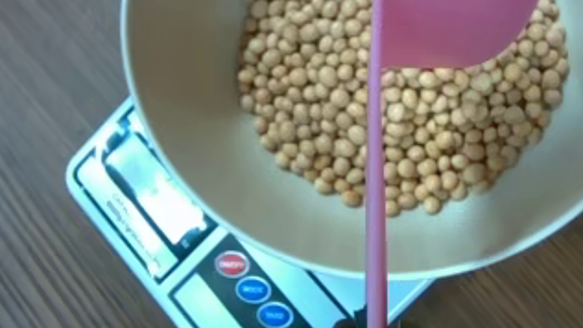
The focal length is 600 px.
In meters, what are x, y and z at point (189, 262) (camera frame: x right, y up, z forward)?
(-0.043, -0.042, 0.271)

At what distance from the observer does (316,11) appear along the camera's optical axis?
22.7 cm

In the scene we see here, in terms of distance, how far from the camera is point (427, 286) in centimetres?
24.3

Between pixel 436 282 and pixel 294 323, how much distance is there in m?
0.063

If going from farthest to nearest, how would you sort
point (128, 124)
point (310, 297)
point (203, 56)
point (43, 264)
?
point (43, 264) > point (128, 124) > point (310, 297) > point (203, 56)

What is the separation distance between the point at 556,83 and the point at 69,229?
23.3cm

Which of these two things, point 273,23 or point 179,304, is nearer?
point 273,23

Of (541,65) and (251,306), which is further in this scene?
(251,306)

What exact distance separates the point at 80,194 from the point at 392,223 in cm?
15.0

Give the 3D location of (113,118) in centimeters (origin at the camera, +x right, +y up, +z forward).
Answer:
(-8.0, 2.1, 28.6)

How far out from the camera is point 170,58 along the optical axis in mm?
211

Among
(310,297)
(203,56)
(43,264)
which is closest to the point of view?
(203,56)

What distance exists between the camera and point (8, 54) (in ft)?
1.073

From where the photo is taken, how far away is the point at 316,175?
229 millimetres

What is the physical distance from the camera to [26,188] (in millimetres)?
315

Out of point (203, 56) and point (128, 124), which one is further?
point (128, 124)

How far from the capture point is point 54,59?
32.0 centimetres

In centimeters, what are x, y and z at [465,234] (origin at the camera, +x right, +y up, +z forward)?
(5.6, -2.3, 18.9)

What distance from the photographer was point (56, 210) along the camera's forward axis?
30.9cm

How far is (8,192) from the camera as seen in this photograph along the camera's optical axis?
31.7 centimetres

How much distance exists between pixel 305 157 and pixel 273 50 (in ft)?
0.141

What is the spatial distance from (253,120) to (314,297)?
0.253 ft

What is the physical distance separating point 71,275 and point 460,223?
19.2cm
